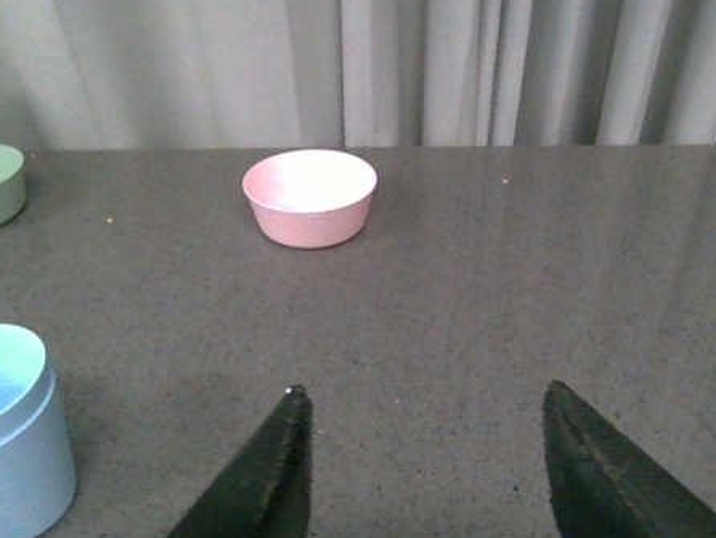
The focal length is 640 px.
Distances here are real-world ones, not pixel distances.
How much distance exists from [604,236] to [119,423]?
421 millimetres

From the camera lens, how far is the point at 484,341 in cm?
45.1

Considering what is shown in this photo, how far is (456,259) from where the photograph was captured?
537mm

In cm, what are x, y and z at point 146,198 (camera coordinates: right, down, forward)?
(-20.8, -7.0, 63.5)

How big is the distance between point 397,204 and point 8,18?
441 millimetres

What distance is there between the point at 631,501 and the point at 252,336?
1.326ft

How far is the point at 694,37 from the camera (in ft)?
2.17

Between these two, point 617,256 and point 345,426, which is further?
point 617,256

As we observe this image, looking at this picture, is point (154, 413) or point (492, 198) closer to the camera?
point (154, 413)

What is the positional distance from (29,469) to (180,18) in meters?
0.50

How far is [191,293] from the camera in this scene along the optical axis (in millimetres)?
506

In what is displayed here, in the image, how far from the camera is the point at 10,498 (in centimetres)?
30.6

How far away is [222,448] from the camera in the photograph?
37.8cm

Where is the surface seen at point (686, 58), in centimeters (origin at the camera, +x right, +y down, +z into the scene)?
(35.7, -22.9, 67.9)

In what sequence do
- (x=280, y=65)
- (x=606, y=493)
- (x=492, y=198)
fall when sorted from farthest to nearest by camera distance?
(x=280, y=65) → (x=492, y=198) → (x=606, y=493)

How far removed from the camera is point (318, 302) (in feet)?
1.61

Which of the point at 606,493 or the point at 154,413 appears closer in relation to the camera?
the point at 606,493

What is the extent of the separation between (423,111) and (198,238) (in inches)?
11.79

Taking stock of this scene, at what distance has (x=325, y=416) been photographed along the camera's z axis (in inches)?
15.60

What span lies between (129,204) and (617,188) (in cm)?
48.7

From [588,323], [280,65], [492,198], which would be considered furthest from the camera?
[280,65]

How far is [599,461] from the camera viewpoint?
0.257ft

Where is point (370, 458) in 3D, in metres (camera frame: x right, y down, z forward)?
(0.007, 0.109, 0.370)
